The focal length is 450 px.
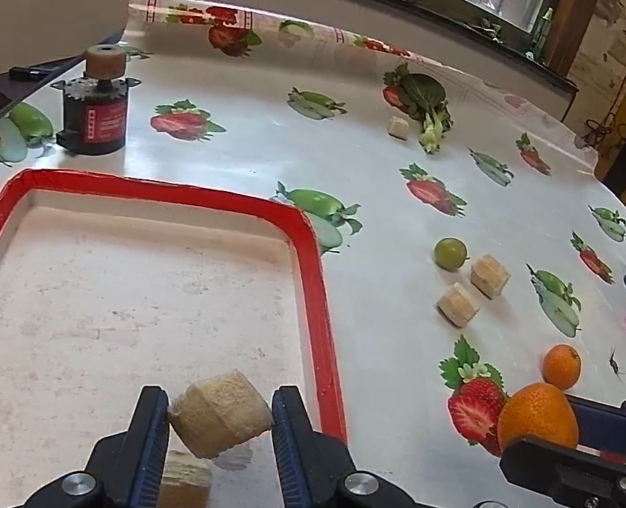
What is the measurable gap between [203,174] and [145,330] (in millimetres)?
172

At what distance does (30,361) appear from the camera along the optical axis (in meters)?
0.188

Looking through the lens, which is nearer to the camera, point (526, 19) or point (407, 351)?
point (407, 351)

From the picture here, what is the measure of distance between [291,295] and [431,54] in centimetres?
127.1

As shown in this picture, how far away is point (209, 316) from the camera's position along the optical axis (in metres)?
0.251

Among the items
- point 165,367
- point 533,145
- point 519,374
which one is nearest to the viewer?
point 165,367

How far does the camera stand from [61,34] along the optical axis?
1.185 meters

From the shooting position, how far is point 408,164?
500 mm

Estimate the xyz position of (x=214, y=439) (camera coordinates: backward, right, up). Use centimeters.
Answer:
(-11.0, -2.5, -5.0)

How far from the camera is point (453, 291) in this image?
313mm

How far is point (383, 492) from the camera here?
77mm

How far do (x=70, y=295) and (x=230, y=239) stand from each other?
0.117m

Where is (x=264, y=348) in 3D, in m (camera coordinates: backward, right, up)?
(-0.248, -0.027, -0.053)

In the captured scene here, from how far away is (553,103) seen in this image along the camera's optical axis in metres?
1.364

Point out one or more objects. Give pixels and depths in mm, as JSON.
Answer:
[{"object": "beige chunk", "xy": [221, 416], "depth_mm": 109}]

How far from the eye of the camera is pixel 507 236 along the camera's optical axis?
458mm

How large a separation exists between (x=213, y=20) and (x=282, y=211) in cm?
34.1

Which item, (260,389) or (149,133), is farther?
(149,133)
